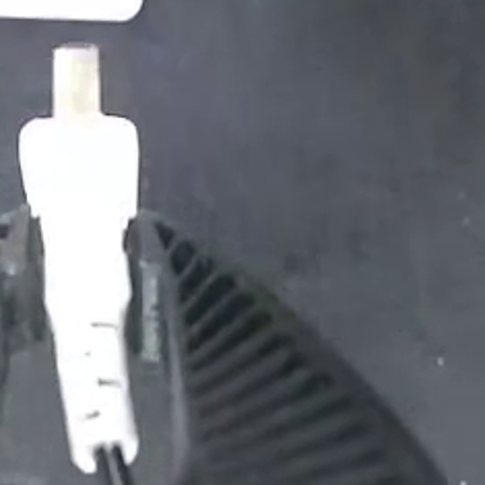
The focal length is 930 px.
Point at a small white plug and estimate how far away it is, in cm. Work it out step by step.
Pixel: (79, 155)
Endpoints: (68, 46), (108, 444)
Size in the image = sqrt((108 - 68)^2 + (444 - 46)^2) = 400 px
True size: about 5.5 cm
Distance = focal length * true size / size in the image = 930 * 5.5 / 400 = 12.8 cm
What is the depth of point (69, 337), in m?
0.127
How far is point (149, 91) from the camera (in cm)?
18.9
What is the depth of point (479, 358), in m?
0.220
